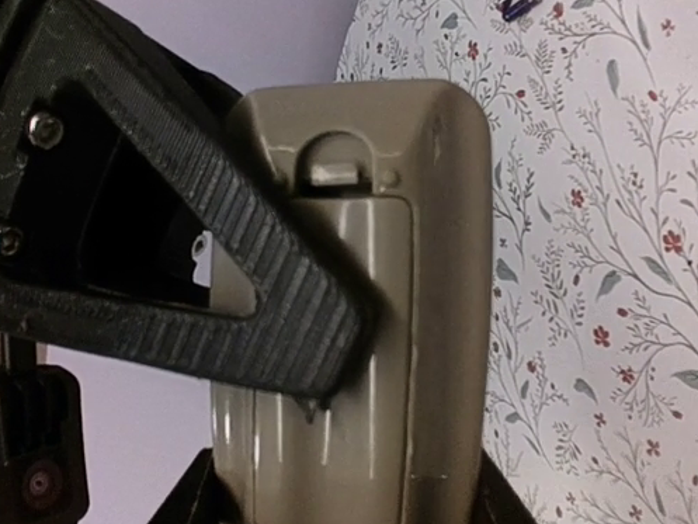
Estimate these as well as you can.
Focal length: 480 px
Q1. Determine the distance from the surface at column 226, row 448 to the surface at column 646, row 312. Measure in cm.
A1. About 29.9 cm.

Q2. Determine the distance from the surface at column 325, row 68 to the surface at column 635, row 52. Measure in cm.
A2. About 62.7 cm.

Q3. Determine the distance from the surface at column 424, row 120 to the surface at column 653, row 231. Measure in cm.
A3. About 27.0 cm.

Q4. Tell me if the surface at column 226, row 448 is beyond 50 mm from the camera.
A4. Yes.

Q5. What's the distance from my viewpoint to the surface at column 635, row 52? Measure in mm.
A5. About 249 mm.

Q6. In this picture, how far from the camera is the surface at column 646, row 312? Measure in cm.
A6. About 27.9 cm.

